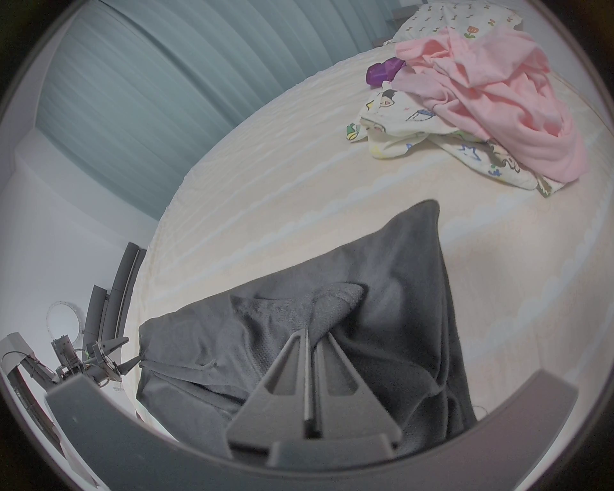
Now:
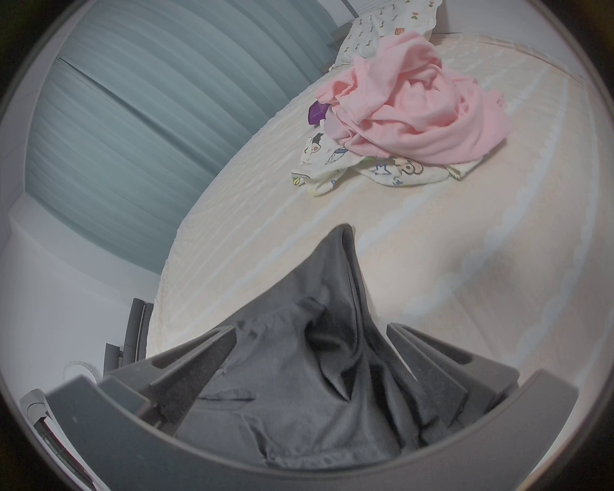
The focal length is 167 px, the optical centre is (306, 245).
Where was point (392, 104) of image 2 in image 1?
[509, 86]
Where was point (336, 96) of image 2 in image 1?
[424, 56]
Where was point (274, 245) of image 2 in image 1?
[309, 207]
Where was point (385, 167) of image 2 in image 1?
[474, 150]
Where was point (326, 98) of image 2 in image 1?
[409, 54]
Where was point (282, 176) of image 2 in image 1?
[326, 130]
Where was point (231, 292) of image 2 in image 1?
[238, 256]
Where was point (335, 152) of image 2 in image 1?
[418, 112]
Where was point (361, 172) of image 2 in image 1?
[443, 146]
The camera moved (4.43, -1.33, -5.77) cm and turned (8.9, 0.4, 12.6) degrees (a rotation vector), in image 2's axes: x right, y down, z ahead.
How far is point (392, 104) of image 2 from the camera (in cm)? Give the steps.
In image 1: (509, 86)
Lens distortion: too large to triangulate
Depth by eye ~ 11.3 cm
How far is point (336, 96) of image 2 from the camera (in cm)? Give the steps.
In image 1: (424, 56)
Lens distortion: too large to triangulate
Depth by eye ~ 18.8 cm
